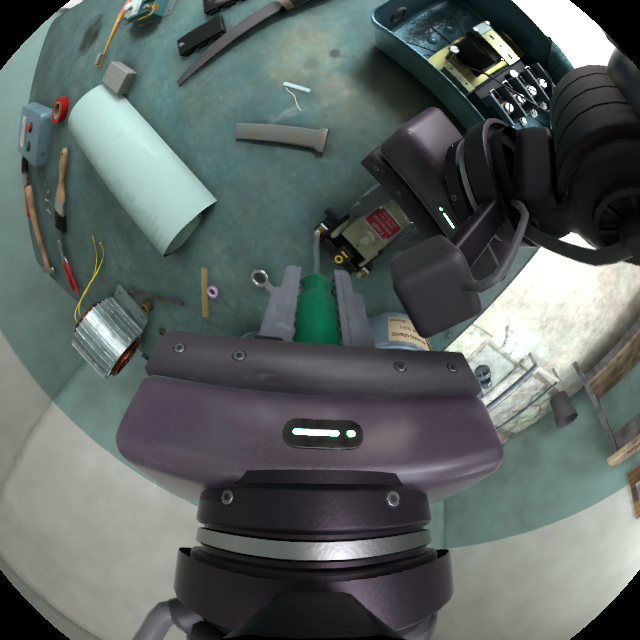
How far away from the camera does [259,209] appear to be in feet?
0.901

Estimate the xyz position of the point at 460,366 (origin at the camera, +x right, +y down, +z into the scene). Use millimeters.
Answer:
(50, 17, 77)

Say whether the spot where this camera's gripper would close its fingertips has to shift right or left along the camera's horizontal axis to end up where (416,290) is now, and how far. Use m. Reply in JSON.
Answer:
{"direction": "right", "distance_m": 0.030}

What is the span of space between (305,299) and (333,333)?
0.093ft

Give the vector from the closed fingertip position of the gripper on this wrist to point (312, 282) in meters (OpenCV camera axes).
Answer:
(-0.002, 0.004, -0.017)

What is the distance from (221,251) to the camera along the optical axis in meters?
0.320

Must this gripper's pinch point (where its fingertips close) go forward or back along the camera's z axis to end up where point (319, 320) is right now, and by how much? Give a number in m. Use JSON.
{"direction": "back", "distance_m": 0.051}

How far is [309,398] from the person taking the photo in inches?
2.43

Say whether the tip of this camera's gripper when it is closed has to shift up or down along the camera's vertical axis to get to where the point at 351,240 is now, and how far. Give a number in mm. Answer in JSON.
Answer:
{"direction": "up", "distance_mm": 52}

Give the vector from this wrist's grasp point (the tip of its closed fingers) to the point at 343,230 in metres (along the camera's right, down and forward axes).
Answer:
(0.026, -0.062, 0.067)

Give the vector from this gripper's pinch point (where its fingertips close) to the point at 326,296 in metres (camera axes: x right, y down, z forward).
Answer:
(0.006, 0.013, -0.031)

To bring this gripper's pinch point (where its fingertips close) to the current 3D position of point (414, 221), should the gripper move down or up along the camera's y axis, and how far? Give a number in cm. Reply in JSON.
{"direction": "up", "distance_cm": 3.9}

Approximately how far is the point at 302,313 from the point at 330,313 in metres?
0.014

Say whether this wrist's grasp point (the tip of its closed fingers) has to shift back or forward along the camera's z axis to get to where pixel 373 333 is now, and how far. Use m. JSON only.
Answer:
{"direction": "forward", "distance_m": 0.137}

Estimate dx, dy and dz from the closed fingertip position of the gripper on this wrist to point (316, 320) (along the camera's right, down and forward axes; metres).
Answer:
(0.001, 0.026, -0.052)

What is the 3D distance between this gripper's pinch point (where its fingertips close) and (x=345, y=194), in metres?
0.145

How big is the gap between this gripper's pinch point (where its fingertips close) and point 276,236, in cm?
16.2

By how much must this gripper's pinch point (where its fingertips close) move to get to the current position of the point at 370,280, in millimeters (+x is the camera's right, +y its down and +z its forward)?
(67, -25, 144)

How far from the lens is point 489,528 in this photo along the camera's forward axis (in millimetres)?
1382

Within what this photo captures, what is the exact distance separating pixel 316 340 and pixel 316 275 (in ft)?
0.197
